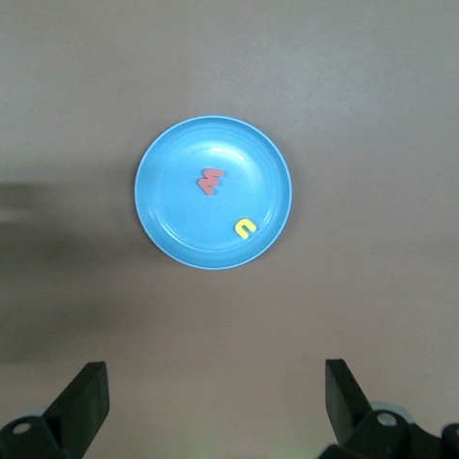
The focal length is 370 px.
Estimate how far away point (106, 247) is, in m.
0.50
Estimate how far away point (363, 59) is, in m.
0.46
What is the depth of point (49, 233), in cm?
49.4
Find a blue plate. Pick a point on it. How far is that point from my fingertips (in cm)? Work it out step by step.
Where the fingertips would meet: pixel (217, 365), depth ≈ 16.4 cm
Blue plate: pixel (213, 188), depth ≈ 48.4 cm
Ahead = object depth − fingertip depth = 48.4 − 16.4 = 32.0 cm
Right of the fingertips ≈ -2.6 cm
Down from the fingertips ≈ -11.5 cm
Distance = √(ahead² + right² + down²) = √(32.0² + (-2.6)² + (-11.5)²) = 34.1 cm
